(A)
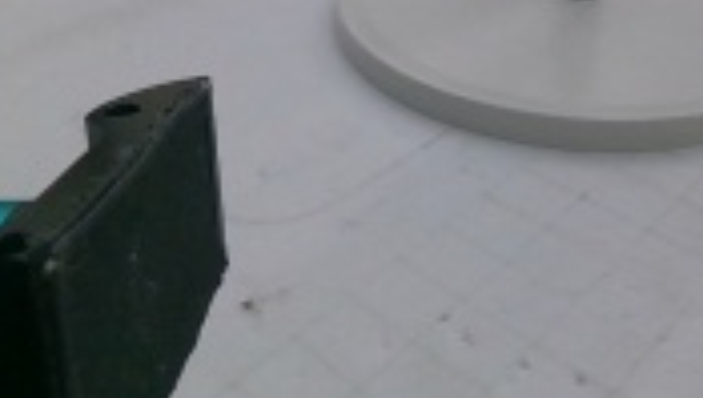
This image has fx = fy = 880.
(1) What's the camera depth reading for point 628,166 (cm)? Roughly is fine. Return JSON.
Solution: {"result_cm": 28}
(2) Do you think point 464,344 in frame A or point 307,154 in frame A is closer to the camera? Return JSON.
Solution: {"result": "point 464,344 in frame A"}
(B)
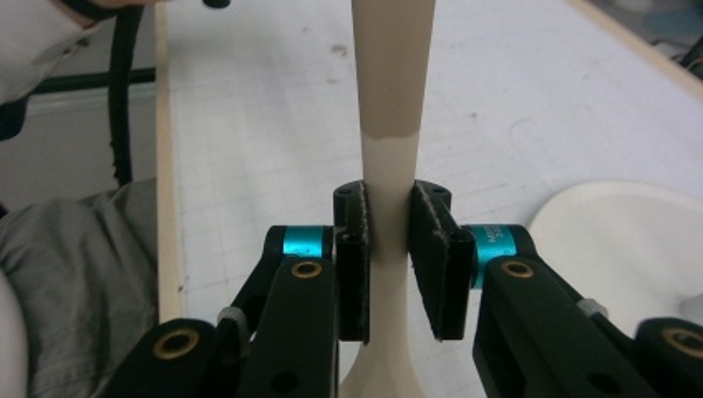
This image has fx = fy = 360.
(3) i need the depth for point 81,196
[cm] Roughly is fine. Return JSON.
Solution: {"result_cm": 100}
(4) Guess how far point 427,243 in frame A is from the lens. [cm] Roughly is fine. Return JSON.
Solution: {"result_cm": 26}
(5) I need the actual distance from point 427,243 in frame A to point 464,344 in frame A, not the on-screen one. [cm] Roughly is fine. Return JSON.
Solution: {"result_cm": 4}
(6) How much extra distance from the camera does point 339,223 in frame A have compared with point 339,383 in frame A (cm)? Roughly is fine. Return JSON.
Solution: {"result_cm": 5}
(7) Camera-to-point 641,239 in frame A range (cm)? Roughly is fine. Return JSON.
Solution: {"result_cm": 25}
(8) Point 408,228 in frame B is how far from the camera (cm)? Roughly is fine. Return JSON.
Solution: {"result_cm": 11}
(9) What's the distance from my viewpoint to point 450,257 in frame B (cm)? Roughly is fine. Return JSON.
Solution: {"result_cm": 7}
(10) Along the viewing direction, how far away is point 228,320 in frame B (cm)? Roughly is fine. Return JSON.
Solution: {"result_cm": 6}
